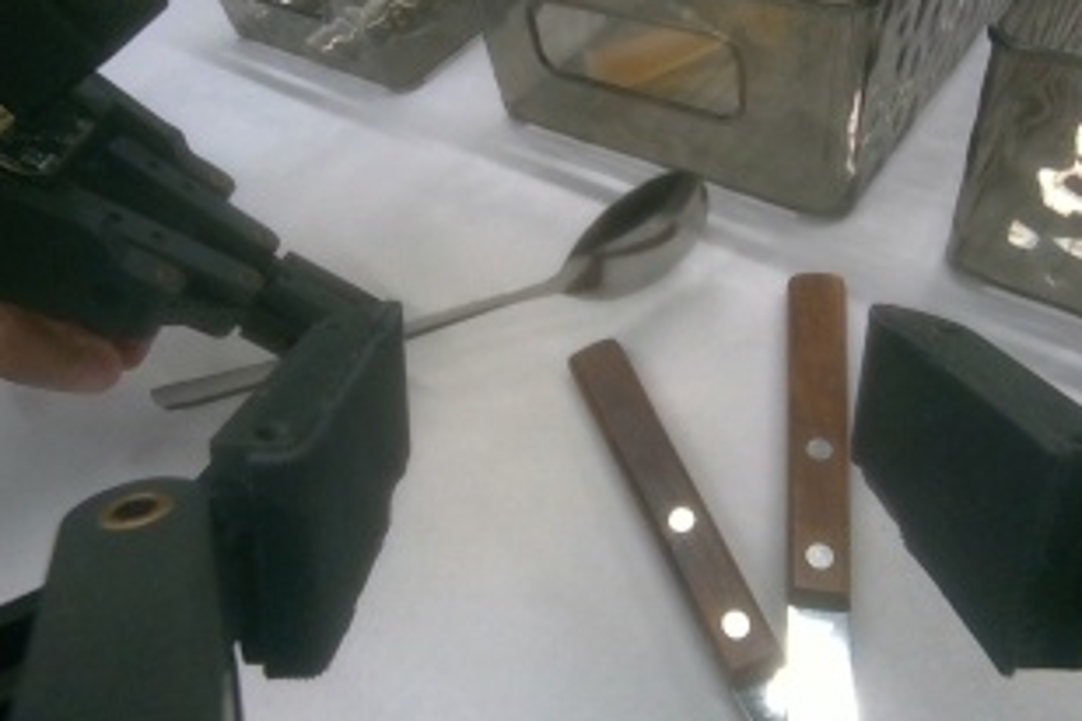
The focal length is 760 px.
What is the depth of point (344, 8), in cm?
33.0
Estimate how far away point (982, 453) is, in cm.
7.6
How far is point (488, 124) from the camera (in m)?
0.32
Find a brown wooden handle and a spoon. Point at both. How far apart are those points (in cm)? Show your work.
Brown wooden handle: at (730, 621), depth ≈ 16.3 cm
Spoon: at (639, 239), depth ≈ 23.4 cm
Difference across the image ≈ 8.8 cm
Depth difference = 23.4 - 16.3 = 7.1 cm
Distance = √(difference across the image² + depth difference²) = √(8.8² + 7.1²) = 11.3 cm
